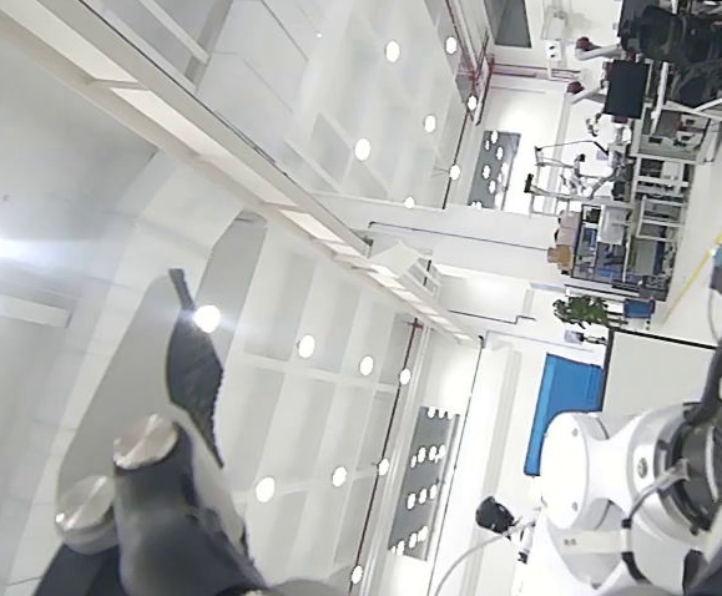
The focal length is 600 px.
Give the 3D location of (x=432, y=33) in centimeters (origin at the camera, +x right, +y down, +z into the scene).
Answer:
(86.0, -328.4, 703.2)

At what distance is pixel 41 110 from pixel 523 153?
17.908 ft

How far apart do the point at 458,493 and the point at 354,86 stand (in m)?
4.95

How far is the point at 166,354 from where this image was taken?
0.11 m

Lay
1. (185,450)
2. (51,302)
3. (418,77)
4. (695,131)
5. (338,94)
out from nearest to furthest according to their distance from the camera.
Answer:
(185,450)
(51,302)
(695,131)
(338,94)
(418,77)

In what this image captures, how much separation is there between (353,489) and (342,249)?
3.00 m

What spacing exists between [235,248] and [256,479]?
7.261ft

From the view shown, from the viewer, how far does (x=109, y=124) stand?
4121 mm

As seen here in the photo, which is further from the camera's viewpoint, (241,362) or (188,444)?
(241,362)

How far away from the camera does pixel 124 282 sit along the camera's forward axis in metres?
4.09

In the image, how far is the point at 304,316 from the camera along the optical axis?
6.30m

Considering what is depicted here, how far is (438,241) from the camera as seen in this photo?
249.46 inches

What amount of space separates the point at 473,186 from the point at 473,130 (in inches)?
32.34

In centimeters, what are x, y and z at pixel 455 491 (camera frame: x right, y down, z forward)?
(117.5, 234.8, 751.5)

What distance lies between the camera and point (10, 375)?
155.57 inches

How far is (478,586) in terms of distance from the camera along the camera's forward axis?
23.086 feet

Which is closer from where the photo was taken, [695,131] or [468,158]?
[695,131]

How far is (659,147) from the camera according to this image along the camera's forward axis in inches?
207.20

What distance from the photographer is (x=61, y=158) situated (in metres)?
3.96

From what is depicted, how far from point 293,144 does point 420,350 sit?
149.88 inches

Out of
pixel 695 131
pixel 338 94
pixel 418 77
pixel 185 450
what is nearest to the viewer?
pixel 185 450

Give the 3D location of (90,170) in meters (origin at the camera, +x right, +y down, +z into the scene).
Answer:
(-1.817, -0.880, 4.175)
